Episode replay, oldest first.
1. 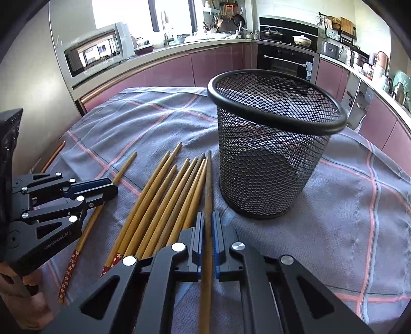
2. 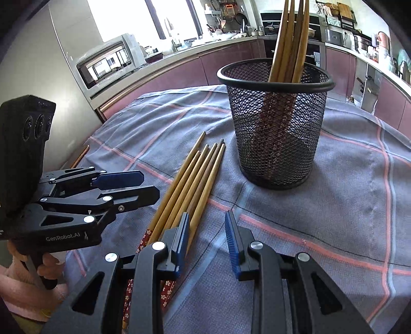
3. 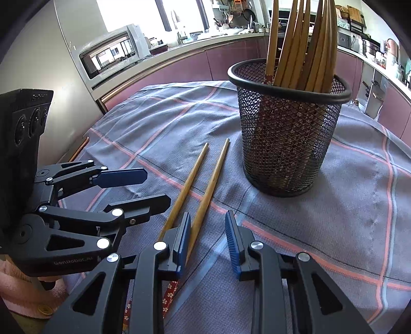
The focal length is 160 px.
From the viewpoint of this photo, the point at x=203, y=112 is 23.8 cm away.
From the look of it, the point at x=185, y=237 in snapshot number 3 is 9.3 cm from the camera.
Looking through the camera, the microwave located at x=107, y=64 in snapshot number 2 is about 53.8 cm away.
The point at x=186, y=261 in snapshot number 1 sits 7.0 cm from the camera.
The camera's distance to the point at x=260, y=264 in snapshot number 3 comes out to 6.5 cm.
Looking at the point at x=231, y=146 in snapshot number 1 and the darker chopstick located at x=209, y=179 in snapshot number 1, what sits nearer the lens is the point at x=231, y=146 in snapshot number 1.
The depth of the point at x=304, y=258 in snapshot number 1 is 9.8 cm.
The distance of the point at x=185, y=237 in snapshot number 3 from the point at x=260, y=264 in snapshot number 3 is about 4.9 cm.
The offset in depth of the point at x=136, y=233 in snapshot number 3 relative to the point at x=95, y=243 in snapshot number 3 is 7.4 cm.
